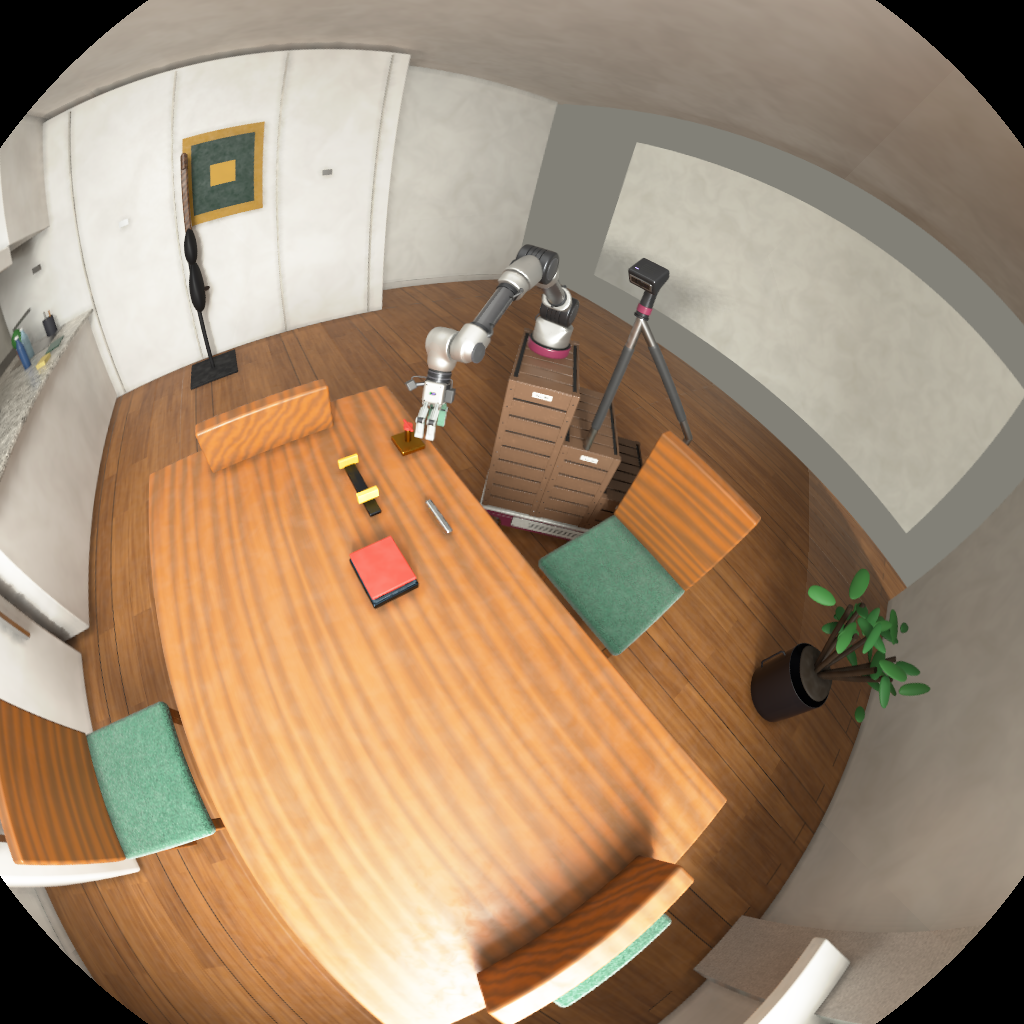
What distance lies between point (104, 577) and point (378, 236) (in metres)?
3.409

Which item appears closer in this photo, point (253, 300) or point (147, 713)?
point (147, 713)

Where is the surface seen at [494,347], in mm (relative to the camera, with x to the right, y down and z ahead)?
(-156, -1463, 3152)

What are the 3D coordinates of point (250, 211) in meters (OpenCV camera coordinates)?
(-2.053, -2.359, 1.787)

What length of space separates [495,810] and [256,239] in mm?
3744

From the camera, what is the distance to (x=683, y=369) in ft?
12.542

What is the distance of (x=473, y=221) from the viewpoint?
11.908 ft

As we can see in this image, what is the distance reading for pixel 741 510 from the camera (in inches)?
40.89

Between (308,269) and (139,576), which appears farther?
(308,269)

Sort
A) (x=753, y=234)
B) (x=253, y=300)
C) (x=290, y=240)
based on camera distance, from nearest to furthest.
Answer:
1. (x=290, y=240)
2. (x=253, y=300)
3. (x=753, y=234)

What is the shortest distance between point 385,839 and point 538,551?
4.938 feet

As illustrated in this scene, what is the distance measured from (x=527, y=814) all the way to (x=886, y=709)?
2599 millimetres

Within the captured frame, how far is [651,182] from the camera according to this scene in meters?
4.068

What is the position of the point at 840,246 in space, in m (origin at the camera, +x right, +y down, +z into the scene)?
(4.056, -3.278, 2.556)

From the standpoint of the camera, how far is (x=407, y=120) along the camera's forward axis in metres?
2.196

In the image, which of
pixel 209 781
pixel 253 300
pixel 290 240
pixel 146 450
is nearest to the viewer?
pixel 209 781

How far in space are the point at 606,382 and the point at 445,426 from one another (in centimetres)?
160.9

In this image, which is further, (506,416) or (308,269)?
(308,269)

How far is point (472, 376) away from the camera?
2.778 metres

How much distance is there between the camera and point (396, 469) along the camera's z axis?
1.067 metres

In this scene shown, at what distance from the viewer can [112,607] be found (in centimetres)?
111.1

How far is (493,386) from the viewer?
274.0cm

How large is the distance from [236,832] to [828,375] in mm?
6133
